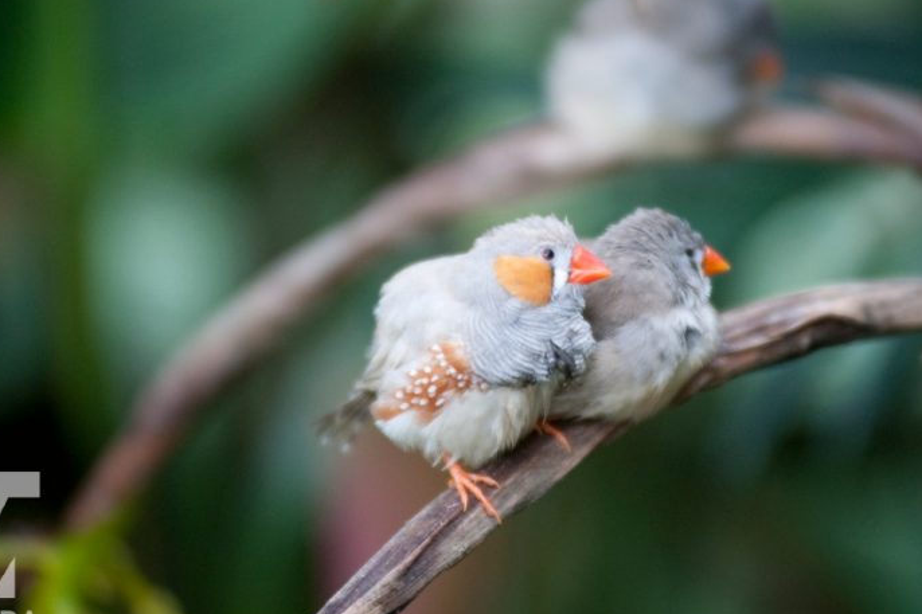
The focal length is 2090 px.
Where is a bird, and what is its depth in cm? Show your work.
Location: (476, 348)
Endpoints: (394, 442), (573, 230)
Size in pixels = √((573 − 394)² + (442 − 230)²) = 277 px
Physical size ≈ 6.7 cm
Depth = focal length × physical size / size in pixels = 2090 × 6.7 / 277 = 50.6 cm
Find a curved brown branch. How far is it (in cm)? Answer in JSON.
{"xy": [522, 178], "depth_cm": 77.8}
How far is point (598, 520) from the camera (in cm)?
107.1
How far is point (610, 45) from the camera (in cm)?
90.7
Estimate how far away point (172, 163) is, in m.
1.15
